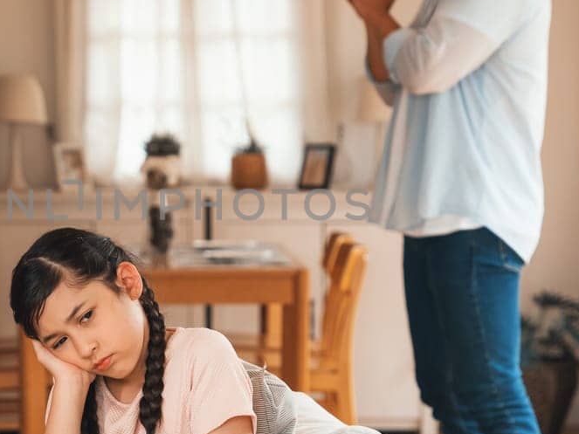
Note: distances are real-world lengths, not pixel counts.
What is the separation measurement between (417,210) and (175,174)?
5.65ft

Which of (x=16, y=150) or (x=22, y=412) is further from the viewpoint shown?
(x=16, y=150)

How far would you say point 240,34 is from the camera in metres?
5.75

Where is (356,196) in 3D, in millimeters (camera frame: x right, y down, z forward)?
(259, -82, 5609)

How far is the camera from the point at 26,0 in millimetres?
5783

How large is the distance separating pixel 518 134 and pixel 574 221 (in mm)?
2791

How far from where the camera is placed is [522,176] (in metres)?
3.16

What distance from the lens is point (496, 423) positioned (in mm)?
3153

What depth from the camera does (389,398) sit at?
5562mm

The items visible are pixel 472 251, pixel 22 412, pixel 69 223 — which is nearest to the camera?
pixel 472 251

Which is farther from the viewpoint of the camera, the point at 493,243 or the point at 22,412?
the point at 22,412

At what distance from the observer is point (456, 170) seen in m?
3.15

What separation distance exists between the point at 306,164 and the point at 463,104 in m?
2.52

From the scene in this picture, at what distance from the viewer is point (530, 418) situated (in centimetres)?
317

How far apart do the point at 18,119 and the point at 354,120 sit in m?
1.34

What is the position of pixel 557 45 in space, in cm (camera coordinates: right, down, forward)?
(107, -69, 588)

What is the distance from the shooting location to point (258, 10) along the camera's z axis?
5.77 metres

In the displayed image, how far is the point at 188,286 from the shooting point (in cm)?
385

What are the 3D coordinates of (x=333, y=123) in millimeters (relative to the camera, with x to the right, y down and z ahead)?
(175, -378, 5830)

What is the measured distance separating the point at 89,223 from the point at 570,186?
1.95 meters

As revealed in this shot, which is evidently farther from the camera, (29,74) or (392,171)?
(29,74)

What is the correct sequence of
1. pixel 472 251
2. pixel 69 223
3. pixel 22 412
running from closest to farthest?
1. pixel 472 251
2. pixel 22 412
3. pixel 69 223

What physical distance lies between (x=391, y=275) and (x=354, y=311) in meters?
1.09
